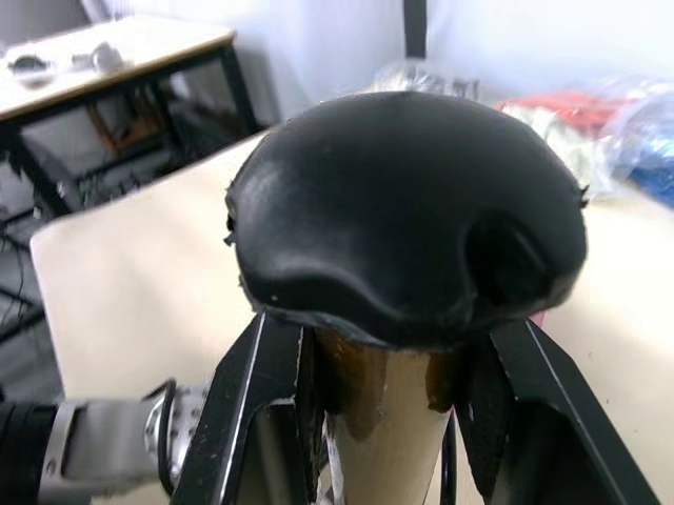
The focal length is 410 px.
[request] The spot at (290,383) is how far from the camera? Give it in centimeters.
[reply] The depth is 6cm.
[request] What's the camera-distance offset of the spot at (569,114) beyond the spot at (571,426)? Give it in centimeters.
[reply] It's 53cm farther away.
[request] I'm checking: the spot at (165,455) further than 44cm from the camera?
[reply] no
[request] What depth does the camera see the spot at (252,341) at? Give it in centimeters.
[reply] Approximately 7cm.
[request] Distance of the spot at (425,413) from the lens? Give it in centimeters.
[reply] Approximately 7cm.
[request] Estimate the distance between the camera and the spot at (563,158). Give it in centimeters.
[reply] About 52cm from the camera.
